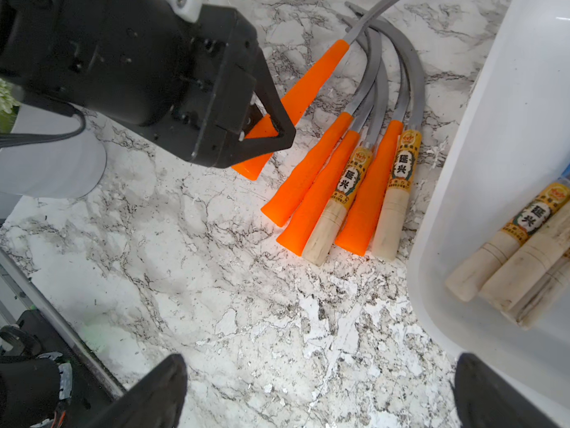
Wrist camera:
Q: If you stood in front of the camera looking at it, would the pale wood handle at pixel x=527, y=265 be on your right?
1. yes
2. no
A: 2
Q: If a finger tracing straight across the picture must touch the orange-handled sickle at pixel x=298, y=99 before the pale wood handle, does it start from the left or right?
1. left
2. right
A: 1
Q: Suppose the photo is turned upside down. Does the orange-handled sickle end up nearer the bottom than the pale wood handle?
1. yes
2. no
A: 1
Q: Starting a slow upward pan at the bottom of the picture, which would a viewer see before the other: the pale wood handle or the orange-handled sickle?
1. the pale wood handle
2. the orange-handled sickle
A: 1
